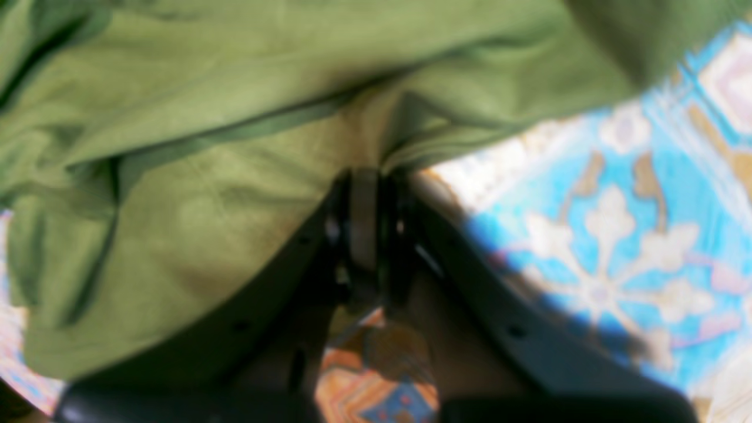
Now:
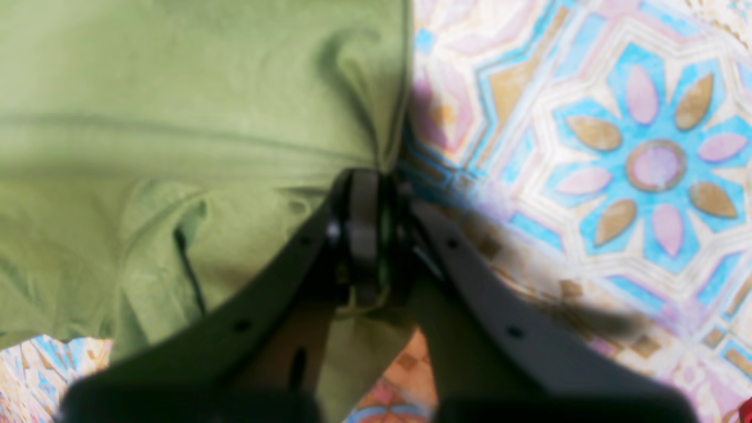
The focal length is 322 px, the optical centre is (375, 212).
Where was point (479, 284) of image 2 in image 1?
on the gripper
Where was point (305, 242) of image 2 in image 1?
on the gripper
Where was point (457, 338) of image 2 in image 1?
on the gripper
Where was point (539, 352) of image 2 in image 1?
on the gripper
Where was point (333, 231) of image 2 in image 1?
on the gripper
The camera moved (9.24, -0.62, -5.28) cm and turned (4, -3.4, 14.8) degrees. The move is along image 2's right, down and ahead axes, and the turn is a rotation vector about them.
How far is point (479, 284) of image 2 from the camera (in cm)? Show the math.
Match in image 1: it moves with the camera, so can't triangulate
Depth ~ 6.9 cm
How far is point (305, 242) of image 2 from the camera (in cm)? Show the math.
Match in image 1: it moves with the camera, so can't triangulate
Depth ~ 8.5 cm
